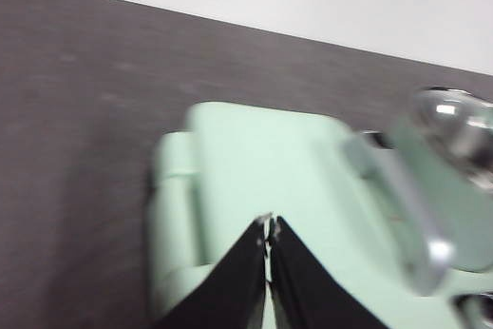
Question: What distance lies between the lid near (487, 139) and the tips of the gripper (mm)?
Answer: 324

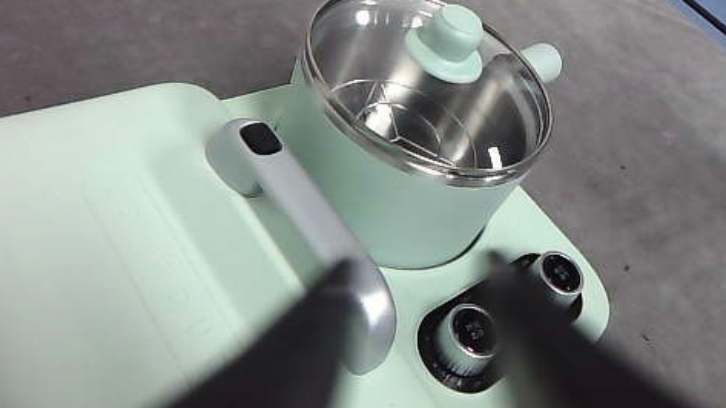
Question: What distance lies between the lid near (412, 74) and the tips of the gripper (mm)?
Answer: 296

